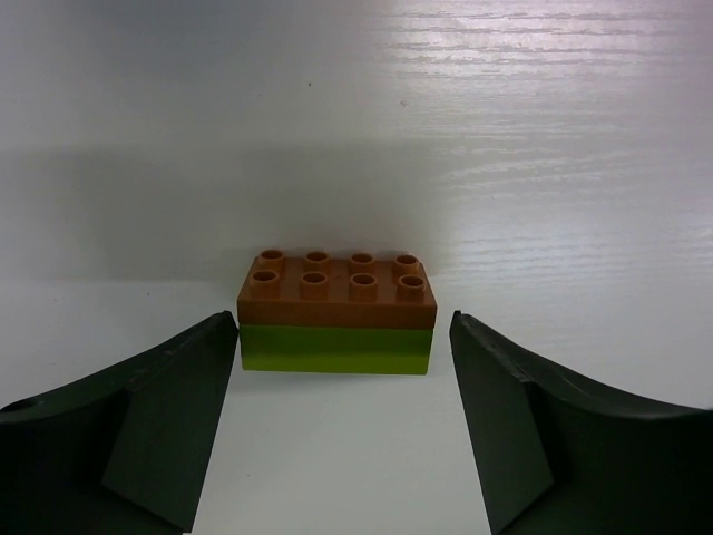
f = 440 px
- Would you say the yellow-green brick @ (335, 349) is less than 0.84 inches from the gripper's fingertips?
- yes
